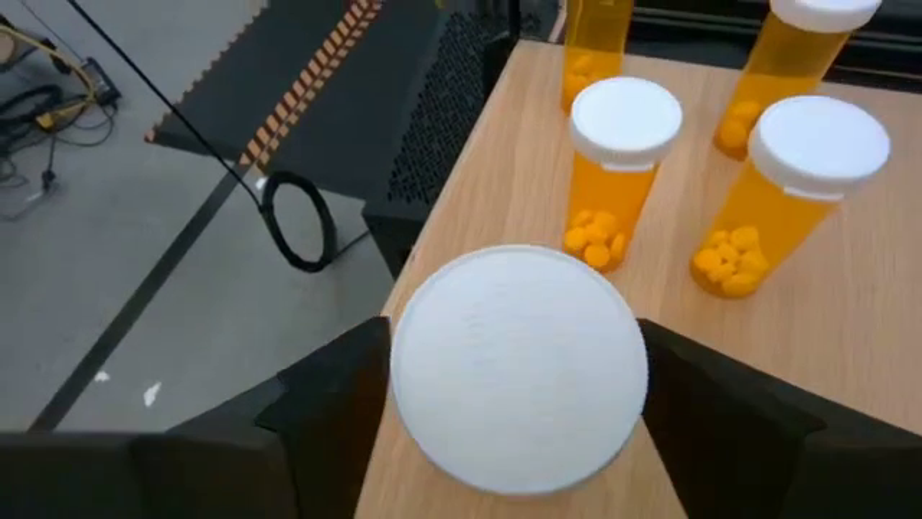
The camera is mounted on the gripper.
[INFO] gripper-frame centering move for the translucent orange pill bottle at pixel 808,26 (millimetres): 88 to the right / 74 up
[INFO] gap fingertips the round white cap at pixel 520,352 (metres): 0.030
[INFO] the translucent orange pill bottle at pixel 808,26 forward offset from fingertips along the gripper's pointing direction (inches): 2.0
